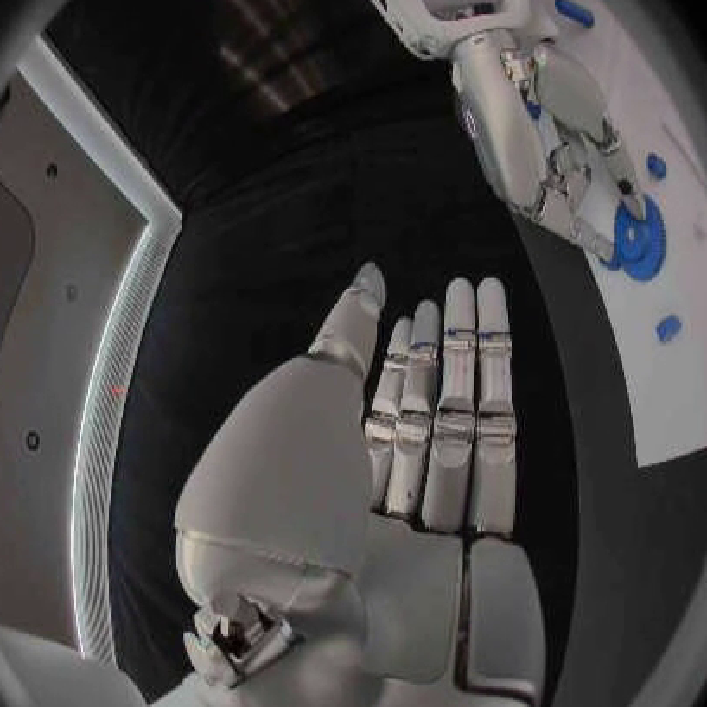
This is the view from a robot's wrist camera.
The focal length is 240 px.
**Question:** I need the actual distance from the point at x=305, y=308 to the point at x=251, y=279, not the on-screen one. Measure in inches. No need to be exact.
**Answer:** roughly 12 inches

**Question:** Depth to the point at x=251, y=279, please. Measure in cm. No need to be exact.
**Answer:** roughly 90 centimetres

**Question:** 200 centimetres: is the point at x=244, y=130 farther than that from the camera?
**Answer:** no

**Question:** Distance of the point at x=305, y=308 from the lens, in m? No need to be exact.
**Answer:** roughly 0.78 metres

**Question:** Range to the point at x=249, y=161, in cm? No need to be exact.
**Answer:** roughly 125 centimetres

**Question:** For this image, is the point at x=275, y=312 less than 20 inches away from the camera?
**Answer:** no

